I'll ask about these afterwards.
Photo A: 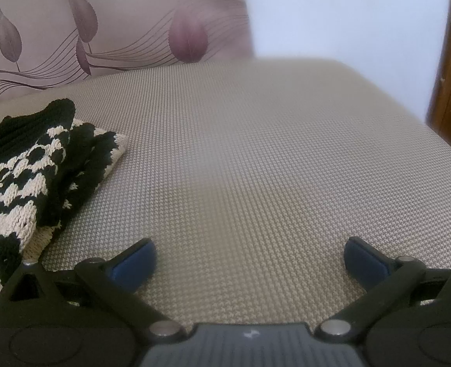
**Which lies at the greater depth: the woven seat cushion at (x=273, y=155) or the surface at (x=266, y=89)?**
My answer is the surface at (x=266, y=89).

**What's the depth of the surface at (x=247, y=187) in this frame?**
It's roughly 7.2 inches from the lens.

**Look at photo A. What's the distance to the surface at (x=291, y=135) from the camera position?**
It's roughly 9.0 inches from the lens.

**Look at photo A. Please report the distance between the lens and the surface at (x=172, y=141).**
Approximately 9.0 inches.

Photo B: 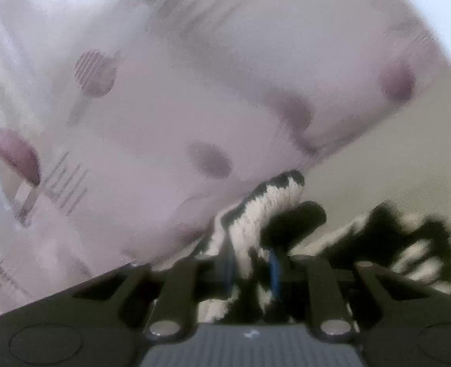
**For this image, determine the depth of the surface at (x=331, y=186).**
Depth: 13.3 inches.

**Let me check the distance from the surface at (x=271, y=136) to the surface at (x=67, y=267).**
About 22.8 inches apart.

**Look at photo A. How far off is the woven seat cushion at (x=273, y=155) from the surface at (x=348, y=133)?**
roughly 2.9 inches

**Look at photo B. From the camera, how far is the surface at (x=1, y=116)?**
Looks like 15.6 inches.

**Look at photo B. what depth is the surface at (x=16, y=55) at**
The camera is 13.8 inches from the surface at (x=16, y=55).

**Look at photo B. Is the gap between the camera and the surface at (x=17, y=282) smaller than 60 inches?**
Yep

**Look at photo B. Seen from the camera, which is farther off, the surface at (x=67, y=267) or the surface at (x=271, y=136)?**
the surface at (x=67, y=267)

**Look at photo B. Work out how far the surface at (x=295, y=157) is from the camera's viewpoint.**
Roughly 16.1 inches.

